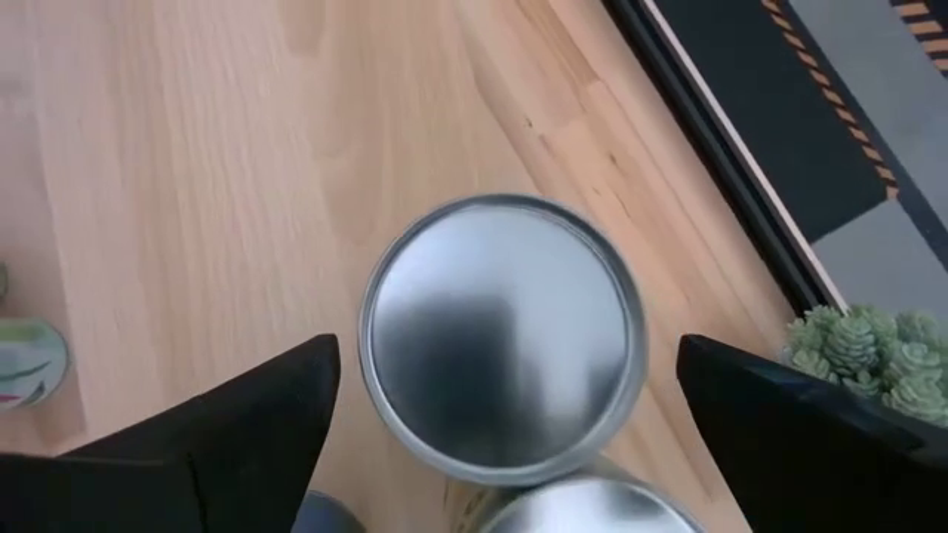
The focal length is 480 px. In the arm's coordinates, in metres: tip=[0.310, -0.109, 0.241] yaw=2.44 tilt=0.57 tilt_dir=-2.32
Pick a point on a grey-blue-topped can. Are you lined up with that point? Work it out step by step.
Grey-blue-topped can: pixel (501, 320)
Where the gripper would land: (513, 351)
Gap right in the image ~ -0.002 m
Gap up in the image ~ 0.007 m
Image right, in the arm's axes = (cos(yaw), sin(yaw)) = (cos(2.44), sin(2.44)) = (-0.764, 0.645)
Image up, in the arm's axes = (-sin(yaw), cos(yaw)) = (-0.645, -0.764)
Move = gap right * image right + gap up * image up = -0.002 * (-0.764, 0.645) + 0.007 * (-0.645, -0.764) = (-0.003, -0.007) m
Goal = tip + move = (0.310, -0.109) + (-0.003, -0.007) = (0.307, -0.116) m
Length of the move = sqrt((-0.003)**2 + (-0.007)**2) = 0.008 m
Lined up (within 0.02 m)? 0.008 < 0.02, so yes
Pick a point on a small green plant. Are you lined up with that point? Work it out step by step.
Small green plant: pixel (877, 353)
Where the gripper would land: (513, 351)
Gap right in the image ~ 0.218 m
Gap up in the image ~ 0.004 m
Image right, in the arm's axes = (cos(yaw), sin(yaw)) = (cos(2.44), sin(2.44)) = (-0.764, 0.645)
Image up, in the arm's axes = (-sin(yaw), cos(yaw)) = (-0.645, -0.764)
Move = gap right * image right + gap up * image up = 0.218 * (-0.764, 0.645) + 0.004 * (-0.645, -0.764) = (-0.169, 0.138) m
Goal = tip + move = (0.310, -0.109) + (-0.169, 0.138) = (0.141, 0.029) m
Length of the move = sqrt((-0.169)**2 + 0.138**2) = 0.218 m
Lined up (within 0.02 m)? 0.218 >= 0.02, so no
